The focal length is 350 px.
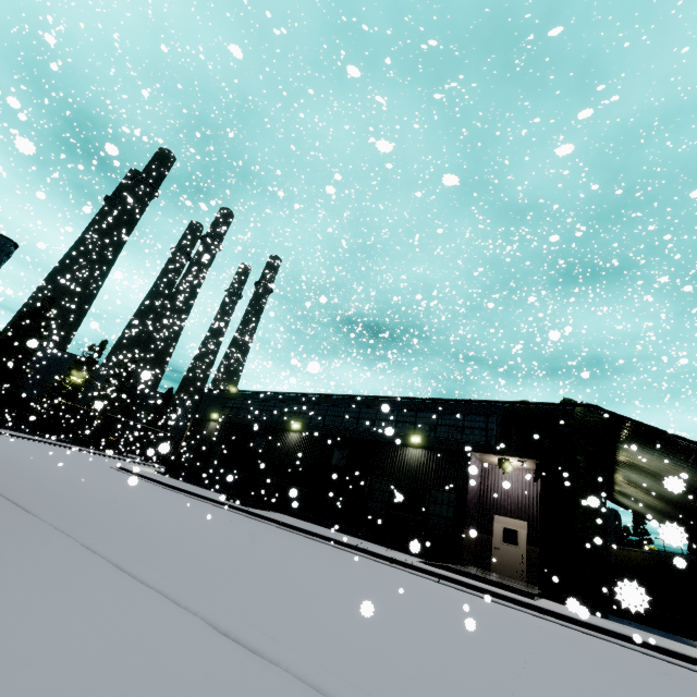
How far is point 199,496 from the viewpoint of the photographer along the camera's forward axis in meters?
19.8

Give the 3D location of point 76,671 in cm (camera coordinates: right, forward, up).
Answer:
(-174, 223, -207)

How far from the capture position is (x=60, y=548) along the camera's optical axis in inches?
177

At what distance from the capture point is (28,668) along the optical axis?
2.14 m

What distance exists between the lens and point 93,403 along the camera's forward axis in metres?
56.4

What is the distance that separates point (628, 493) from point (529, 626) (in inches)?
906

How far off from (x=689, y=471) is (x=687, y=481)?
2.00m

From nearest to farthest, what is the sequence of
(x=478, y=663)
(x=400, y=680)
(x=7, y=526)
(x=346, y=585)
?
(x=400, y=680), (x=7, y=526), (x=478, y=663), (x=346, y=585)

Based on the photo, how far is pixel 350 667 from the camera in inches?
157

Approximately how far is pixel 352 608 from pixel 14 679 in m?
5.55

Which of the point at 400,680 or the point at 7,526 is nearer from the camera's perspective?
the point at 400,680

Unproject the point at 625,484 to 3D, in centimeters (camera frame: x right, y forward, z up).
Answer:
(1864, 2344, -912)

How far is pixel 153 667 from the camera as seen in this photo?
8.15 feet

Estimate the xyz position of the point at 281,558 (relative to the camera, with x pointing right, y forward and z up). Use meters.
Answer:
(-1.78, 9.27, -5.57)

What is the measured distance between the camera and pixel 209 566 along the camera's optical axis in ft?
21.6

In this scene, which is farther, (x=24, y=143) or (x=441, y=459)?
(x=441, y=459)

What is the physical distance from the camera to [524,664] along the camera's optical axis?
5.71 metres

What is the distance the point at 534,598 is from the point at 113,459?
4745 centimetres

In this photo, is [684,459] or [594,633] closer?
[594,633]

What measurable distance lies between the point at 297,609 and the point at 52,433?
191ft

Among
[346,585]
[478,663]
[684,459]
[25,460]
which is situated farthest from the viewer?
[25,460]

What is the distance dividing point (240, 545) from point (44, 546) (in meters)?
5.93

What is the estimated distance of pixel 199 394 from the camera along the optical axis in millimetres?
32312
